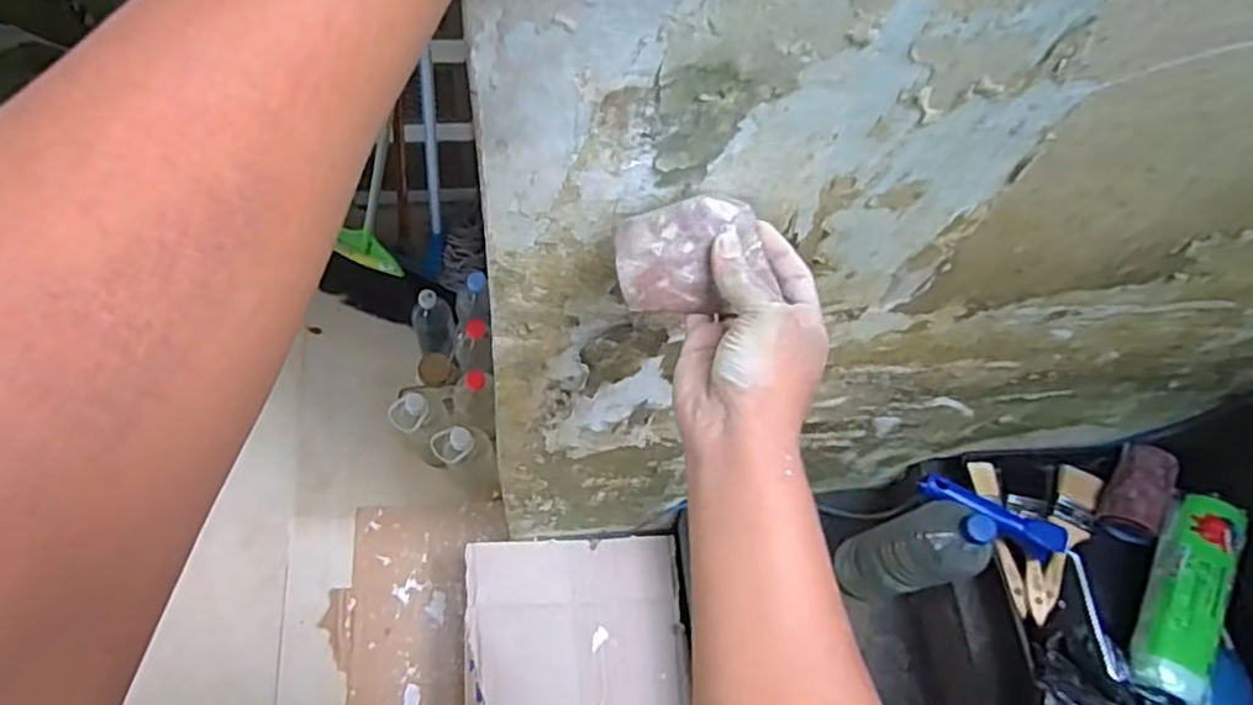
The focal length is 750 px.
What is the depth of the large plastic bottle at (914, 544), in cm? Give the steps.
Edges: (834, 570), (996, 529)
True size ≈ 20.5 cm
Size in the image = √((996 - 834)² + (570 - 529)²) = 167 px
Depth = focal length × true size / size in the image = 750 × 20.5 / 167 = 92.1 cm
